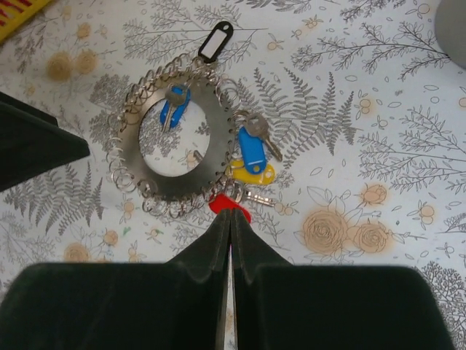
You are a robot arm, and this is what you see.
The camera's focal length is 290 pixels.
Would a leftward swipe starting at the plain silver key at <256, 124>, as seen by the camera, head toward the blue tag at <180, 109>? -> yes
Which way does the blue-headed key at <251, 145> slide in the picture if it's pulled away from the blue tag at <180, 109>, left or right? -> right
